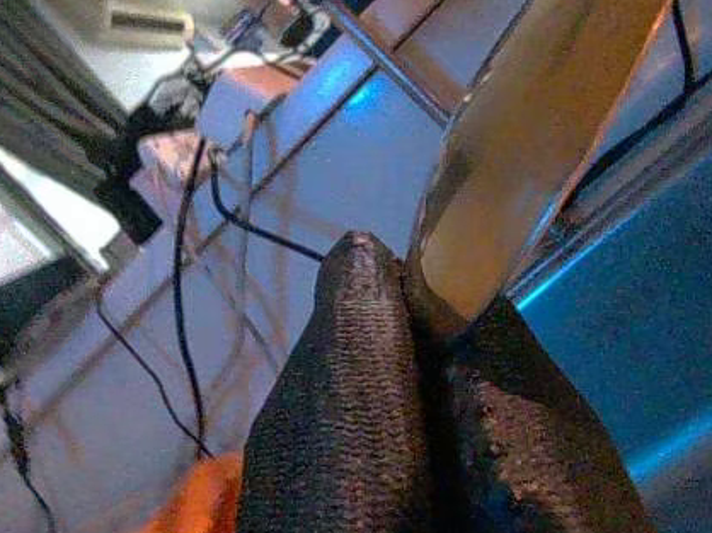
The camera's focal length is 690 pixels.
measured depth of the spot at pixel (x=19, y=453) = 69 cm
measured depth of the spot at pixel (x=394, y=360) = 7 cm
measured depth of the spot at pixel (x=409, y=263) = 8 cm
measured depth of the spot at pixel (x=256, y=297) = 62 cm
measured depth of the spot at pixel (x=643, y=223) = 46 cm
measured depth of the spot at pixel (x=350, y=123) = 55 cm
